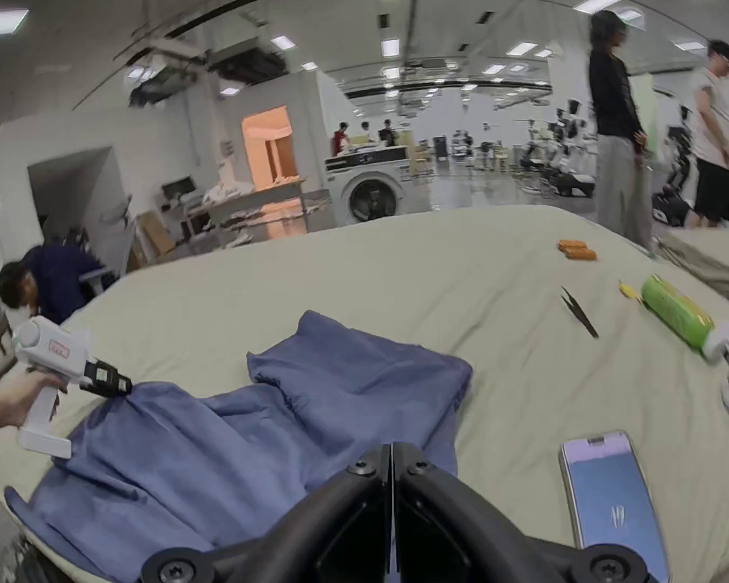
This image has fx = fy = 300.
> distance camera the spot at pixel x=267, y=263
87.6 cm
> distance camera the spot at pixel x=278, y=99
594.8 cm
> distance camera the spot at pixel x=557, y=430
22.8 cm
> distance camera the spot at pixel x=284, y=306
58.5 cm
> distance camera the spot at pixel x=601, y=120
115.3 cm
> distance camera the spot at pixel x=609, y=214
129.3 cm
